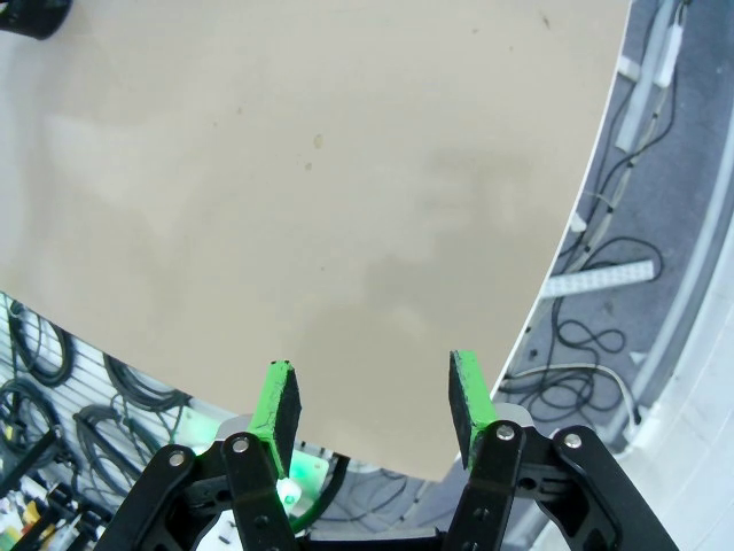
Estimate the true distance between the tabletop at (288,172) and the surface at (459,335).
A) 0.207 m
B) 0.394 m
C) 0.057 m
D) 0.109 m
A)

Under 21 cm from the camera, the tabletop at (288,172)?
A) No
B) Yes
A)

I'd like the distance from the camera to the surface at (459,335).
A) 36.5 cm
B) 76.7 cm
A)

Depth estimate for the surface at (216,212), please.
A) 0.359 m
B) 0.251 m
A)

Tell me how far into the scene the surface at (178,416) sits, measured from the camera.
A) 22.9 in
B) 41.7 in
A)

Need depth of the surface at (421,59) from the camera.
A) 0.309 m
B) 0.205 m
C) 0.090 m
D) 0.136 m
A)

